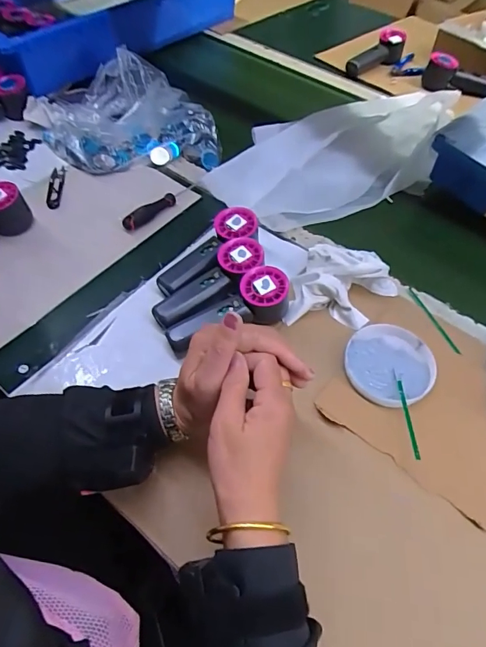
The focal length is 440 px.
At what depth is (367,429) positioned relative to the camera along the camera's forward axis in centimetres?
47.3

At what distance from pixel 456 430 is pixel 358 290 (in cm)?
20.9

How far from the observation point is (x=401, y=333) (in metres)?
0.534

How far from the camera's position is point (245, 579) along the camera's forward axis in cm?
29.5

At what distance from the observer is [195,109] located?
780 millimetres

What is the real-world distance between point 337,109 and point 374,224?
0.801 feet

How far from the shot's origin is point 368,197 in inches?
27.79

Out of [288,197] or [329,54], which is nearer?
[288,197]

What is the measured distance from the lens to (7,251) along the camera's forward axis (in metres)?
0.610

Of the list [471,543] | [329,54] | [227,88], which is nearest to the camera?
[471,543]

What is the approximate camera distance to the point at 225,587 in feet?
0.986

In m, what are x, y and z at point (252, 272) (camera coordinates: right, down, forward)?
(0.011, -0.061, 0.531)

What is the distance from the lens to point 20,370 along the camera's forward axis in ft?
1.672

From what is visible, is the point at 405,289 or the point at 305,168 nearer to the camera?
the point at 405,289

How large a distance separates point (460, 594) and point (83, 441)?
36.0cm

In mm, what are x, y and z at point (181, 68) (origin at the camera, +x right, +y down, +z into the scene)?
(-132, -547, 947)

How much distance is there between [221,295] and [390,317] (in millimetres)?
222

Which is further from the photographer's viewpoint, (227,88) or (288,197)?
(227,88)

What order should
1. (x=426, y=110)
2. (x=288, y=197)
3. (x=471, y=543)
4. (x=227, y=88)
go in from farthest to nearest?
(x=227, y=88)
(x=426, y=110)
(x=288, y=197)
(x=471, y=543)

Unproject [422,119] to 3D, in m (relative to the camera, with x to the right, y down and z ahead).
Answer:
(0.325, -0.369, 0.797)

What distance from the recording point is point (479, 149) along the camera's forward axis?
0.682 m

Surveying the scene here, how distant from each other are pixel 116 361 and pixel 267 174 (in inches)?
14.57

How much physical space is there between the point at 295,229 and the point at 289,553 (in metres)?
0.458
